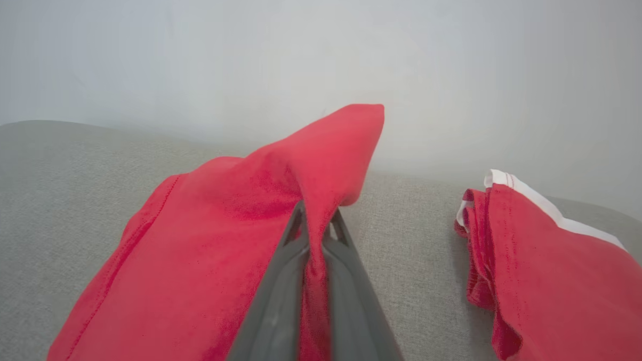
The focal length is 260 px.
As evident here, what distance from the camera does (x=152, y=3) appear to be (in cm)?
41.0

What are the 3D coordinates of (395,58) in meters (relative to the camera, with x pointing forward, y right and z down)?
(0.364, 0.101, -0.165)

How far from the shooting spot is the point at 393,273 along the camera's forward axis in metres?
0.193

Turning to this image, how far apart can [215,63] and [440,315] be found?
0.466m

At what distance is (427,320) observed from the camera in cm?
16.6

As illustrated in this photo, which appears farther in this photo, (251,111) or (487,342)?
(251,111)

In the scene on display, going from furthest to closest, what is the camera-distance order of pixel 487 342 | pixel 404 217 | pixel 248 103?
pixel 248 103 → pixel 404 217 → pixel 487 342

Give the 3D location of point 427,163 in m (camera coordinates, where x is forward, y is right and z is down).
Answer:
(0.435, 0.178, -0.028)

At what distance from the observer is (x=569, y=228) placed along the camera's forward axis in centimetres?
19.5

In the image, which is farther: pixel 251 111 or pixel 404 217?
pixel 251 111

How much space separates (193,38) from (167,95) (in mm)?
131

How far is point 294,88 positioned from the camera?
0.427 m

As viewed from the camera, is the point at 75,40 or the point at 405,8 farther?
the point at 75,40

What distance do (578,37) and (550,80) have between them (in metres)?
0.052

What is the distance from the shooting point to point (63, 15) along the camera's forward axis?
1.505 feet

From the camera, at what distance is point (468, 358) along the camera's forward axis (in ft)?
0.488

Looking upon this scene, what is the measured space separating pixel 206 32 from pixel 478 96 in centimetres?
41.1

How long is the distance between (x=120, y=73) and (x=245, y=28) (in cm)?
28.8

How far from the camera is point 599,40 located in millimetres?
286

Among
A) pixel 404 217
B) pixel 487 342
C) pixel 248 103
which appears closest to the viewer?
pixel 487 342

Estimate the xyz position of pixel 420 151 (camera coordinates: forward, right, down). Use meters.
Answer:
(0.427, 0.162, -0.047)

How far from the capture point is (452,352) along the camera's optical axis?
15.1cm
